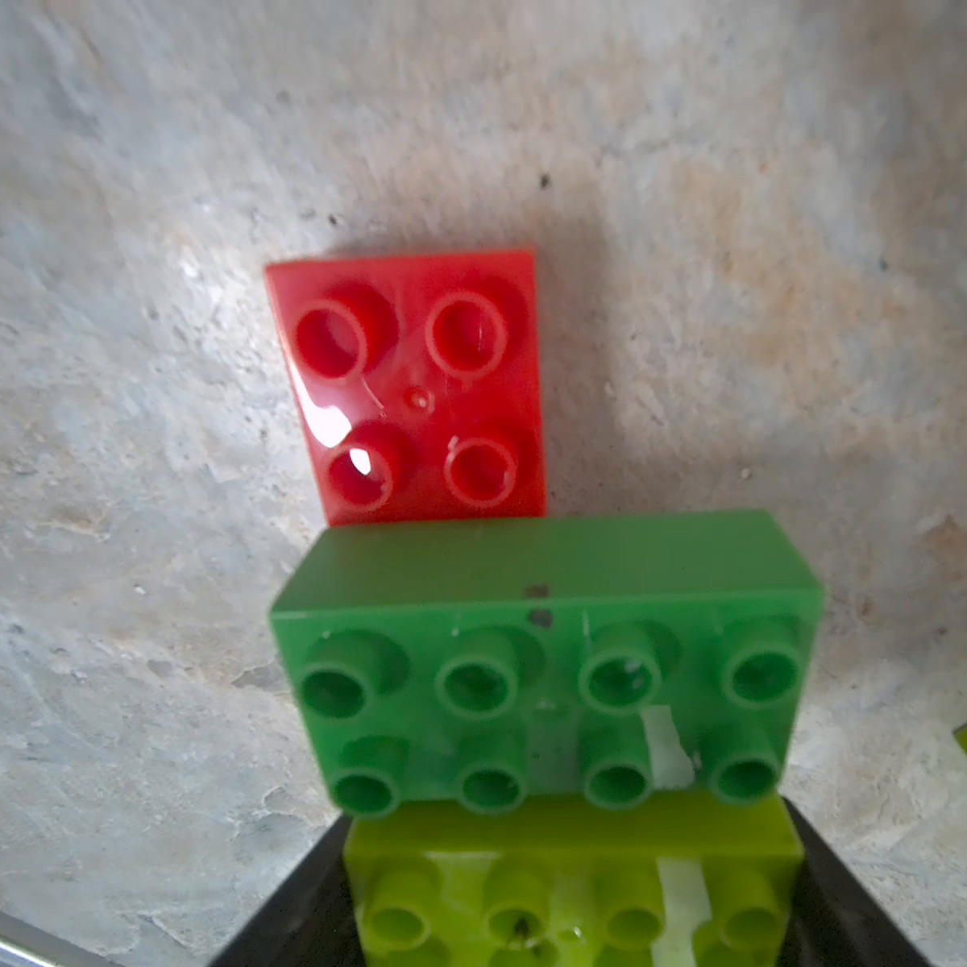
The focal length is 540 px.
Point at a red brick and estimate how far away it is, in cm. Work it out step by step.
Location: (412, 386)
Edges: (295, 395), (539, 382)
Size in pixels = √((539 − 295)² + (395 − 382)²) = 244 px
Real size ≈ 3.2 cm
Depth = focal length × real size ÷ size in pixels = 540 × 3.2 ÷ 244 = 7.1 cm
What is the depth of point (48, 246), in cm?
8.2
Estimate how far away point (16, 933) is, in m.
0.162
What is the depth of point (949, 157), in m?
0.077
